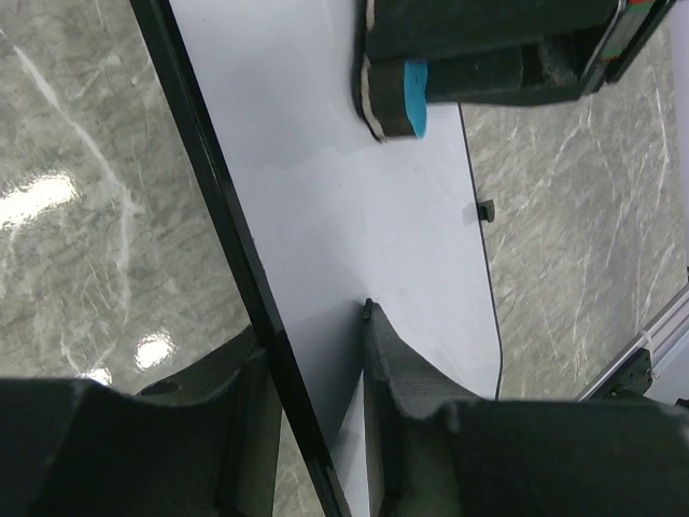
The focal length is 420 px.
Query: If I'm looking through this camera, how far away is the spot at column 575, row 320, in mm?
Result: ~510 mm
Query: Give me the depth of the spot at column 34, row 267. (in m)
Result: ~0.239 m
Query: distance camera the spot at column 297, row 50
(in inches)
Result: ~4.9 in
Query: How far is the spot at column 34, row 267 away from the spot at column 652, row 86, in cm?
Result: ~65.6 cm
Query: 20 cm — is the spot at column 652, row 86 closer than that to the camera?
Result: nope
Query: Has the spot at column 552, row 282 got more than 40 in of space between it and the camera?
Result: nope
